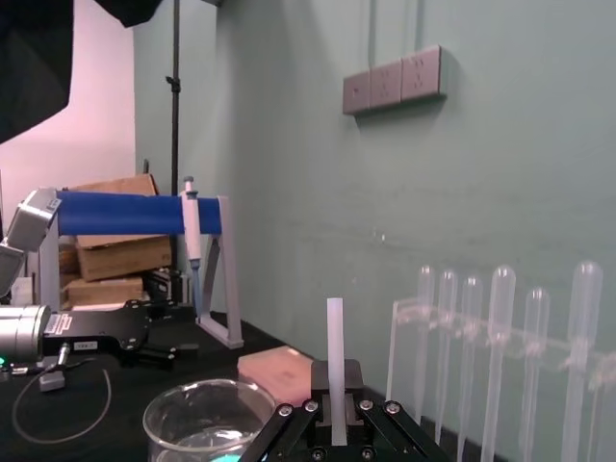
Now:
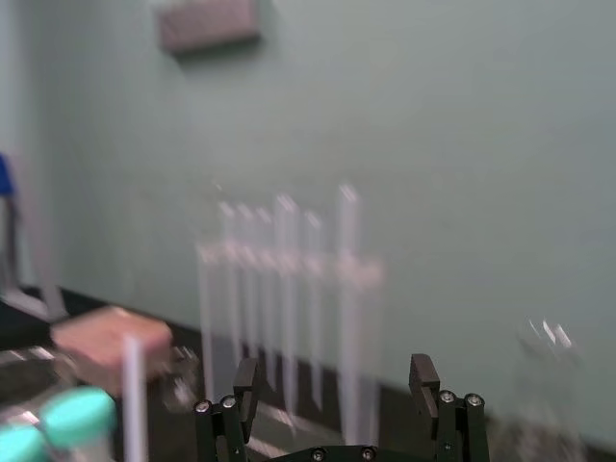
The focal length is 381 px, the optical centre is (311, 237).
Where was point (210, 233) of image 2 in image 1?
[370, 284]
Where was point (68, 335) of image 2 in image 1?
[249, 366]
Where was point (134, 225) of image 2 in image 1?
[299, 268]
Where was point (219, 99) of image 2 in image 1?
[394, 155]
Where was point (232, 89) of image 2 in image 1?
[407, 146]
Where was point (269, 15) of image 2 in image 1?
[453, 75]
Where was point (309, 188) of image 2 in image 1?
[485, 248]
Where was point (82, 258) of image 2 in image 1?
[250, 292]
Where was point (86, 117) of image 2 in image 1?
[271, 171]
